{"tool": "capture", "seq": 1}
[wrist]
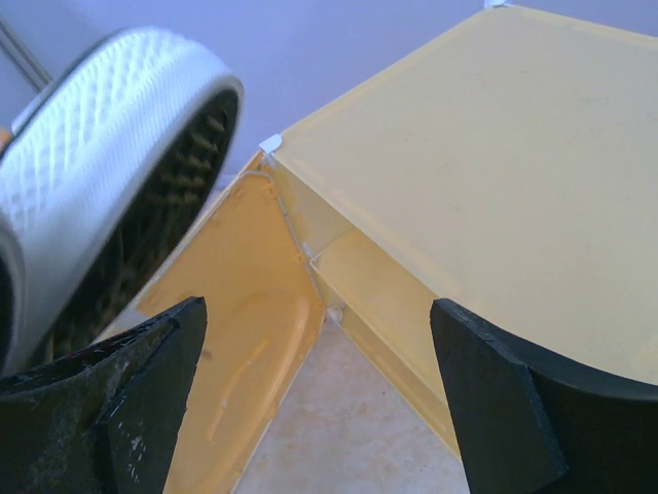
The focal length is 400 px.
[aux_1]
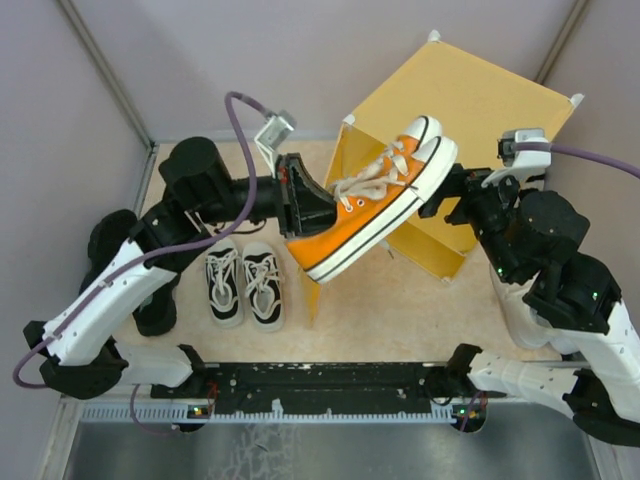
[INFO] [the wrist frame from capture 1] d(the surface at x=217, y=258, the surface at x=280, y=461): 32 cm
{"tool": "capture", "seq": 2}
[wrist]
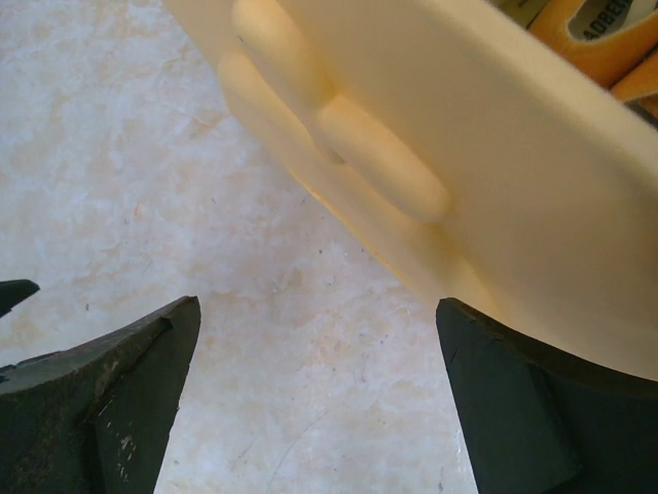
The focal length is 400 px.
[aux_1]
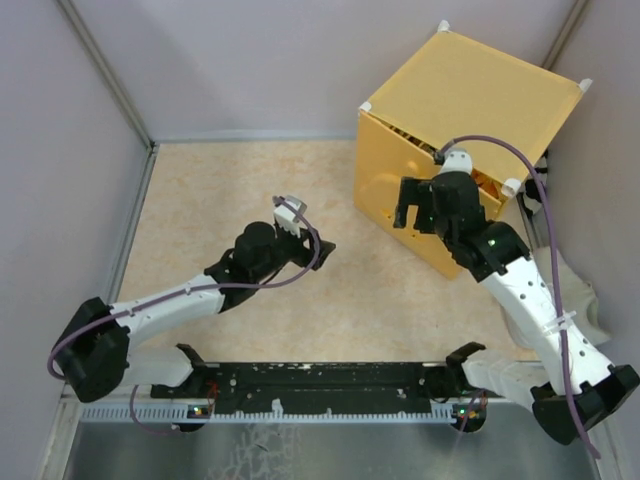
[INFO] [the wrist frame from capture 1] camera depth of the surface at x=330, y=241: 55 cm
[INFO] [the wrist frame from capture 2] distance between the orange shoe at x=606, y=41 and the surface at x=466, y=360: 17 cm
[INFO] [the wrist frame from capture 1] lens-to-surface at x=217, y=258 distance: 40 cm
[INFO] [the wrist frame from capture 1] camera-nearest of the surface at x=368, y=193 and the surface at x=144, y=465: the surface at x=144, y=465
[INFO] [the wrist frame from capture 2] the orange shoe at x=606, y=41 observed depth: 19 cm
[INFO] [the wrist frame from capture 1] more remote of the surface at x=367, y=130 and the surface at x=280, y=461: the surface at x=280, y=461
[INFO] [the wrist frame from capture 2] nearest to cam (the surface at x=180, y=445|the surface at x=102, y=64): the surface at x=180, y=445
